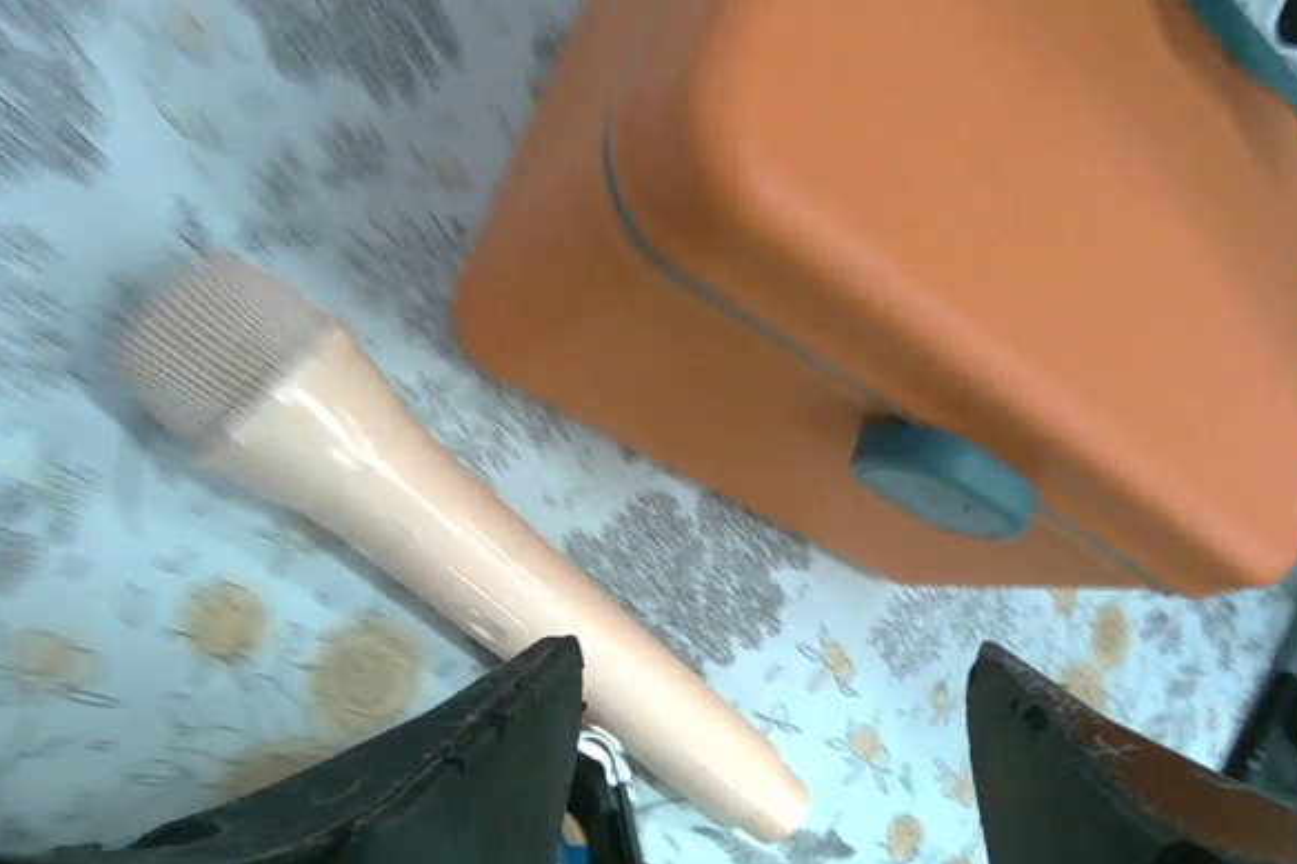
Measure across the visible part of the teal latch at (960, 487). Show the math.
Real size ≈ 4.4 cm
Edge pixels: (858, 440), (1030, 520)
Size in pixels = √((1030 − 858)² + (520 − 440)²) = 190 px
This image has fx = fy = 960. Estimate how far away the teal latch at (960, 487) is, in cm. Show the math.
Distance = focal length × real size ÷ size in pixels = 960 × 4.4 ÷ 190 = 22.2 cm
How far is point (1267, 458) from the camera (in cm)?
24.9
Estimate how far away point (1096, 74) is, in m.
0.22
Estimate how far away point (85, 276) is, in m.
0.23
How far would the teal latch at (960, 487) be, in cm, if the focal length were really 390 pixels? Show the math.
Distance = focal length × real size ÷ size in pixels = 390 × 4.4 ÷ 190 = 9.0 cm
